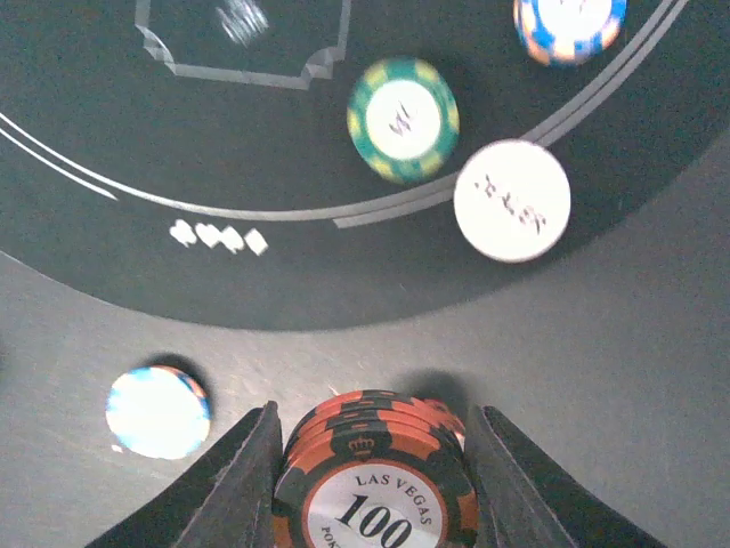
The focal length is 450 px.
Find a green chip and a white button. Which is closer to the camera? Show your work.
Green chip: pixel (403, 119), depth: about 16.3 cm
White button: pixel (511, 200), depth: about 18.4 cm
Compare the depths: 16.3 < 18.4
Closer: green chip
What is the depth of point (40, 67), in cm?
19.2
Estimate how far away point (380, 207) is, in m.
0.191
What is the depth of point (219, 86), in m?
0.189
